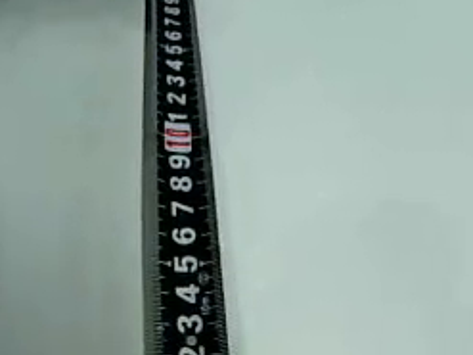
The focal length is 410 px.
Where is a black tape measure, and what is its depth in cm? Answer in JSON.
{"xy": [188, 350], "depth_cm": 11.1}
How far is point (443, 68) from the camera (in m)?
0.188
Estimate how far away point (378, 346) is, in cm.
13.1
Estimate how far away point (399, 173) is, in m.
0.160
